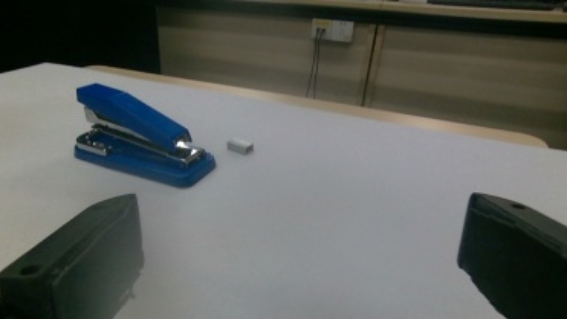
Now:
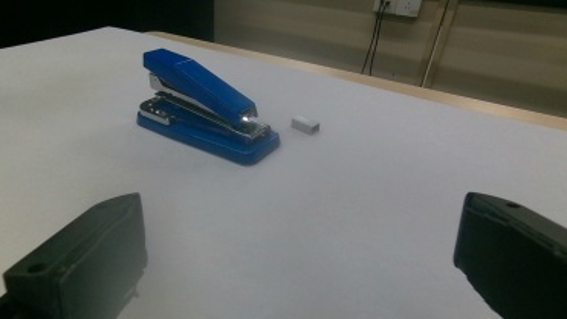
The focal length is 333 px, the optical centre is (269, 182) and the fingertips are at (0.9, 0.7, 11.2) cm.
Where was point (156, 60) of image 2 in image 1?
[91, 95]
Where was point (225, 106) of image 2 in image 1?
[158, 133]
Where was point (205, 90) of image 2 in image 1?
[139, 120]
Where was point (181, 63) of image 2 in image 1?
[114, 96]
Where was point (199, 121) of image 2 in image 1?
[136, 150]
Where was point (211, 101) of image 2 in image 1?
[146, 130]
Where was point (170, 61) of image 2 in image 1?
[104, 95]
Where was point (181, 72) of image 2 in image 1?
[115, 105]
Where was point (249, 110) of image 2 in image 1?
[183, 136]
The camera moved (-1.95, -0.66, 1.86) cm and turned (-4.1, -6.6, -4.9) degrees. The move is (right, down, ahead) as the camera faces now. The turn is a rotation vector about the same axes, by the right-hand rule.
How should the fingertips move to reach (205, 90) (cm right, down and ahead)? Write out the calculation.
Same point in image 1: (139, 120)
Lens distortion: small
Corrected for the turn = (139, 120) rotated by (4.1, 6.6, 4.9) degrees = (186, 89)
Disparity in x = 186 - 205 = -19 px
Pixels from centre = 186 - 269 = -83 px
Depth = (focal length * move right - pixels from centre * move ahead) / disparity = (333 * (-1.95) - (-83) * 1.86) / (-19) = (-649.35 - (-154.38)) / (-19) = -494.97 / (-19) = 26.1 cm
Right of the camera = (x - centre x) * depth / focal length = (205 - 269) * 26.1 / 333 = -5.0 cm
Down from the camera = (y - centre y) * depth / focal length = (90 - 182) * 26.1 / 333 = -7.2 cm
From the fingertips = (right, down, depth) - fingertips = (-5.0, -7.2, 26.1) - (0.9, 0.7, 11.2) = (-5.9, -7.9, 14.9) cm
If I closed now, would that point be between the fingertips? no
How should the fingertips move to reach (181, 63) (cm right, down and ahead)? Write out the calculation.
Same point in image 1: (114, 96)
Lens distortion: small
Corrected for the turn = (114, 96) rotated by (4.1, 6.6, 4.9) degrees = (164, 63)
Disparity in x = 164 - 181 = -17 px
Pixels from centre = 164 - 269 = -105 px
Depth = (focal length * move right - pixels from centre * move ahead) / disparity = (333 * (-1.95) - (-105) * 1.86) / (-17) = (-649.35 - (-195.3)) / (-17) = -454.05 / (-17) = 26.7 cm
Right of the camera ~ -7.2 cm
Down from the camera ~ -9.6 cm
From the fingertips = (right, down, depth) - fingertips = (-7.2, -9.6, 26.7) - (0.9, 0.7, 11.2) = (-8.1, -10.3, 15.5) cm
If I closed now, would that point be between the fingertips? no
